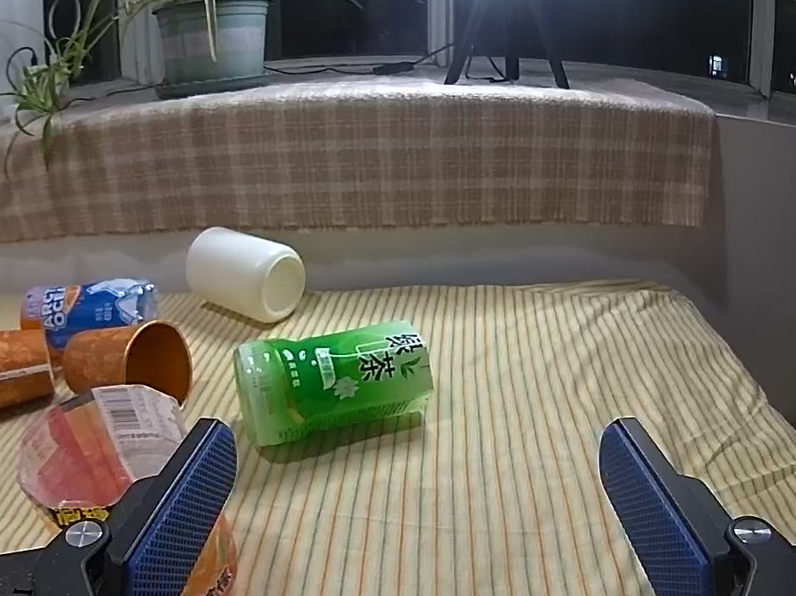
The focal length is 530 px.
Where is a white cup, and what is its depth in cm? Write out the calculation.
Position in the image: (246, 273)
Edges: (229, 311), (259, 237)
Size in pixels = √((259 − 229)² + (311 − 237)²) = 80 px
Actual size ≈ 7.1 cm
Distance = focal length × actual size ÷ size in pixels = 530 × 7.1 ÷ 80 = 47.0 cm
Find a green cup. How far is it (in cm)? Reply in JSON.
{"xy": [335, 385], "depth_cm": 30.3}
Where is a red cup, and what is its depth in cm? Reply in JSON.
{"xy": [103, 458], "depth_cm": 19.3}
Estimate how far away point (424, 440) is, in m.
0.32
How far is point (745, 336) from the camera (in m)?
0.59
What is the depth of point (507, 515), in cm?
26.5
